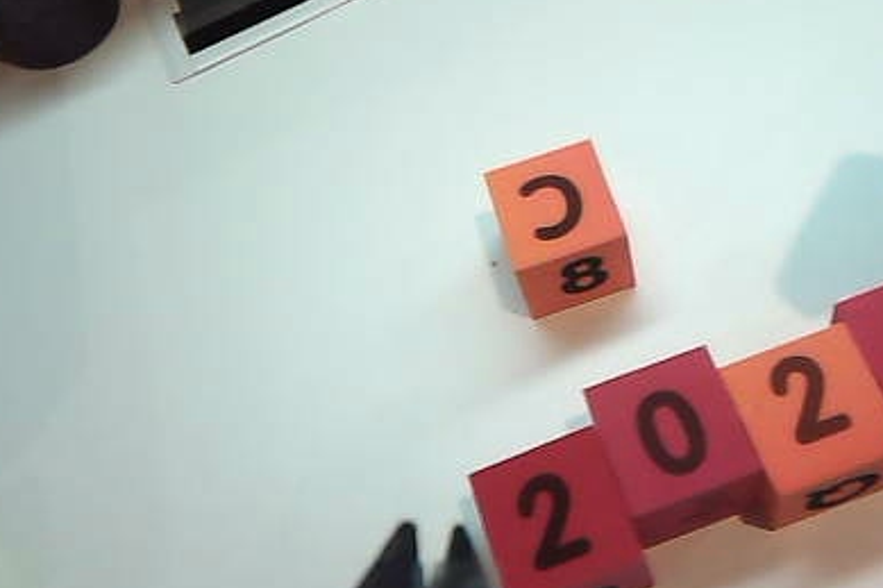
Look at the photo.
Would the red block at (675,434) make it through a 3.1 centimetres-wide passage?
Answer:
Nope
